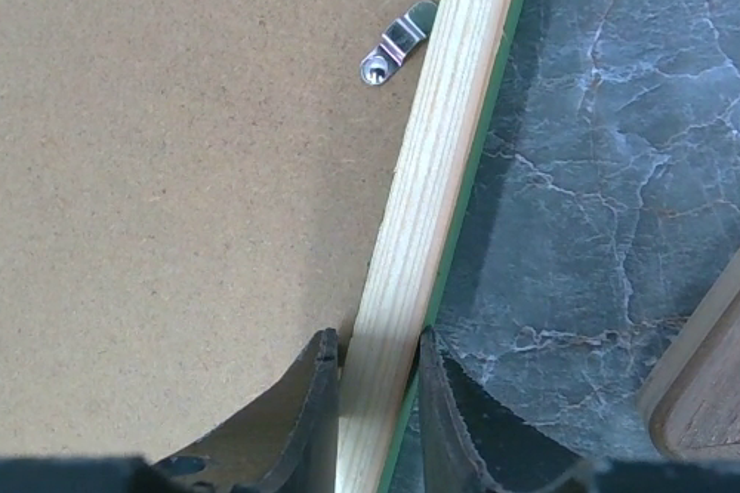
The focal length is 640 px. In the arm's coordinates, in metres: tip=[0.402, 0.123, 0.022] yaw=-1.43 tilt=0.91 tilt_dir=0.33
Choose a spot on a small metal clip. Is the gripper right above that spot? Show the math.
Small metal clip: pixel (409, 31)
Going straight down, the gripper lands at: (381, 344)
Offset right in the picture ~ 0.008 m
Offset up in the picture ~ 0.071 m
Picture right, in the arm's axes = (cos(yaw), sin(yaw)) = (cos(-1.43), sin(-1.43)) = (0.140, -0.990)
Picture up, in the arm's axes = (-sin(yaw), cos(yaw)) = (0.990, 0.140)
Move = offset right * picture right + offset up * picture up = 0.008 * (0.140, -0.990) + 0.071 * (0.990, 0.140) = (0.071, 0.002) m
New position = tip + move = (0.402, 0.123) + (0.071, 0.002) = (0.473, 0.125) m
Length of the move = sqrt(0.071**2 + 0.002**2) = 0.071 m
Lined up (within 0.02 m)? 0.071 >= 0.02, so no
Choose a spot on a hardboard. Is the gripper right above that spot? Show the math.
Hardboard: pixel (82, 138)
Going straight down, the gripper lands at: (381, 344)
Offset right in the picture ~ -0.083 m
Offset up in the picture ~ 0.052 m
Picture right, in the arm's axes = (cos(yaw), sin(yaw)) = (cos(-1.43), sin(-1.43)) = (0.140, -0.990)
Picture up, in the arm's axes = (-sin(yaw), cos(yaw)) = (0.990, 0.140)
Move = offset right * picture right + offset up * picture up = -0.083 * (0.140, -0.990) + 0.052 * (0.990, 0.140) = (0.040, 0.089) m
New position = tip + move = (0.402, 0.123) + (0.040, 0.089) = (0.442, 0.212) m
Length of the move = sqrt(0.040**2 + 0.089**2) = 0.098 m
Lined up (within 0.02 m)? 0.098 >= 0.02, so no
